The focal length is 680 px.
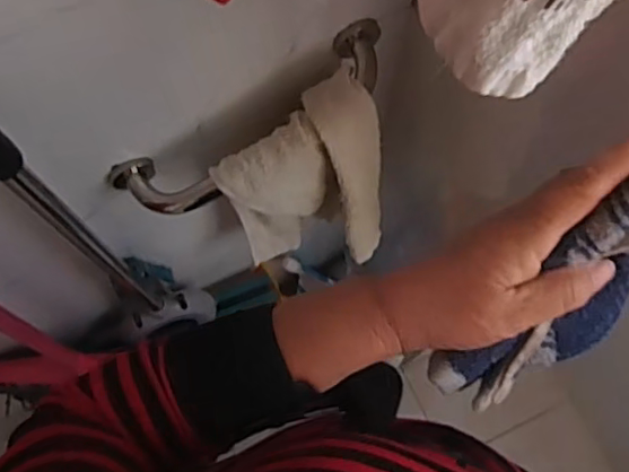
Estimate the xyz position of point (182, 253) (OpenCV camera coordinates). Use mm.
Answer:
(-209, 28, 1067)

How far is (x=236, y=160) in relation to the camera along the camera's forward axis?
2.198ft

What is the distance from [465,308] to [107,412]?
0.206 m

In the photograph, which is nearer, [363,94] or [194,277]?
[363,94]

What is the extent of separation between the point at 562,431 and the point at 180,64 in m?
1.058

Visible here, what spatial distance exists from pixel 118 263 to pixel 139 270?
0.096 m

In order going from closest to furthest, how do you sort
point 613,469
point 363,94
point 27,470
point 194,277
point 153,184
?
point 27,470 < point 363,94 < point 153,184 < point 194,277 < point 613,469

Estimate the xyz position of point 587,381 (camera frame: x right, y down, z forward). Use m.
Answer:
(0.549, 0.292, 1.368)

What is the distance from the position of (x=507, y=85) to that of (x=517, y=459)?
1.216 m

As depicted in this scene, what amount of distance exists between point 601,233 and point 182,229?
77.7cm

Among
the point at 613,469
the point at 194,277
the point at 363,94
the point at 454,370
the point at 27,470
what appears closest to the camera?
the point at 27,470

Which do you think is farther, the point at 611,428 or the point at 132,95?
the point at 611,428

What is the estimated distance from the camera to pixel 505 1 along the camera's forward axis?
263 mm

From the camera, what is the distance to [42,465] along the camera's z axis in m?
0.339

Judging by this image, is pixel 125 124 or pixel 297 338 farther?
pixel 125 124

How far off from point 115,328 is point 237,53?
0.510 meters

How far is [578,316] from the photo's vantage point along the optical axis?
1.220 feet

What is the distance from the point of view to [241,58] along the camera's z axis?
0.815 metres

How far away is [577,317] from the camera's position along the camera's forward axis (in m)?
0.372

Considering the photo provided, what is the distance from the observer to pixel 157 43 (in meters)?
0.740

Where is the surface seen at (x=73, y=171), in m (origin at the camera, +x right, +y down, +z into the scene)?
(-0.251, -0.068, 0.701)

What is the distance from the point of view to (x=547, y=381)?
138.8cm

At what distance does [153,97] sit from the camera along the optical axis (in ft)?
2.488
